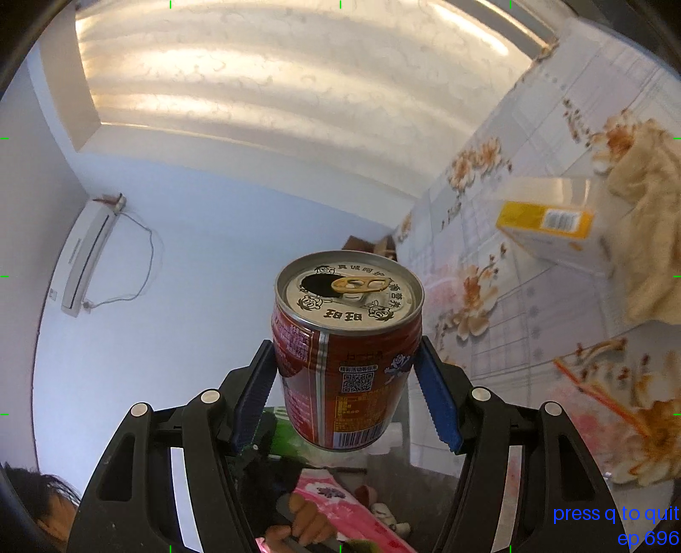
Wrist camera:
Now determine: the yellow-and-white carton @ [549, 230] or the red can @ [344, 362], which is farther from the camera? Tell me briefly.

The yellow-and-white carton is deeper.

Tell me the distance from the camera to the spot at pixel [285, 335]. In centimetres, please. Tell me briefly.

9.0 cm, roughly.

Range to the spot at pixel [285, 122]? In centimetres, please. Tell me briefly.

It's about 106.2 cm away.

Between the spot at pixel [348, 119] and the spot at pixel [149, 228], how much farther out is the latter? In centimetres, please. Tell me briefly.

18.6 cm behind.

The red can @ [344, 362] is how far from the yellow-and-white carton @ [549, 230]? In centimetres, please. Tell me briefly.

About 16.6 cm.

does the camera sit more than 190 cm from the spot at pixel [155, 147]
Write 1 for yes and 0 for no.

0

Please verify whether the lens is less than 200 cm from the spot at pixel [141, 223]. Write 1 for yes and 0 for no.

1

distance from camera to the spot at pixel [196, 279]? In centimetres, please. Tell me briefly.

Maybe 124.4 cm.

